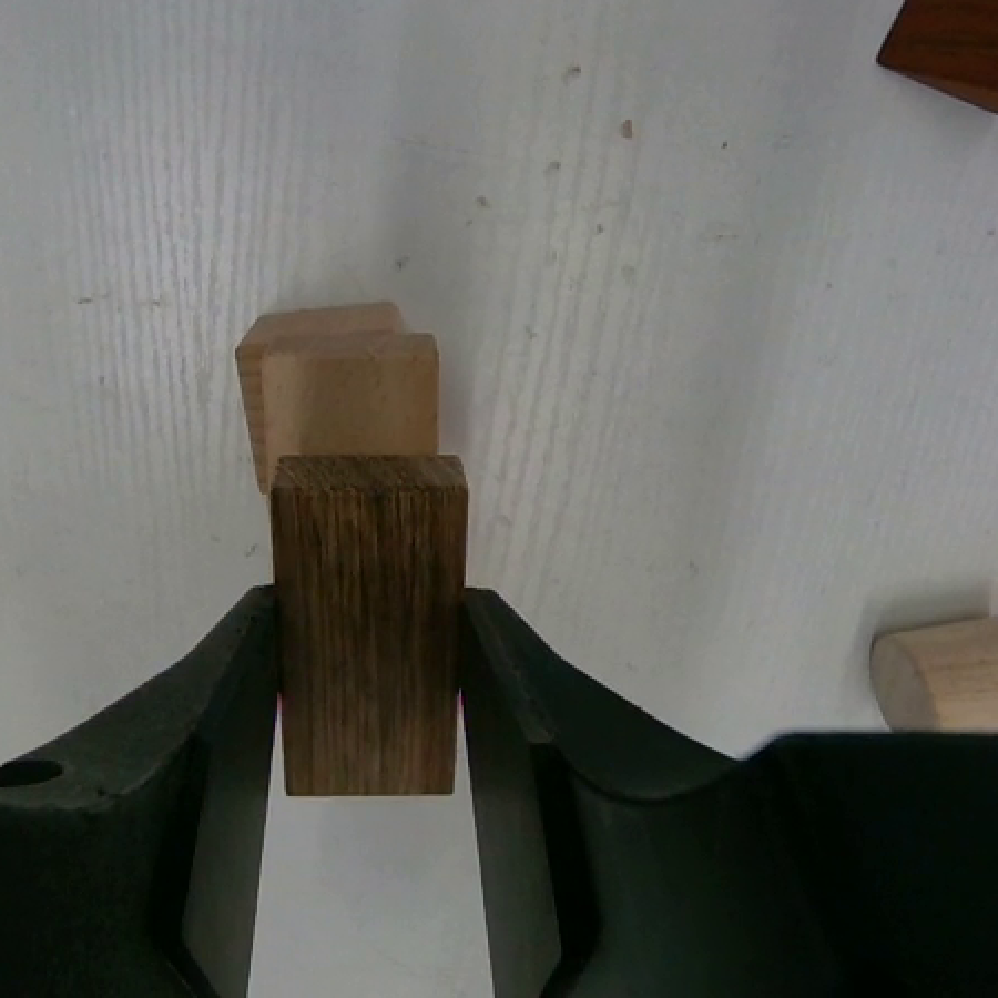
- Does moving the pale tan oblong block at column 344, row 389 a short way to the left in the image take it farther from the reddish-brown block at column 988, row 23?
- yes
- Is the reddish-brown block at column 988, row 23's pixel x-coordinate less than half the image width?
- no
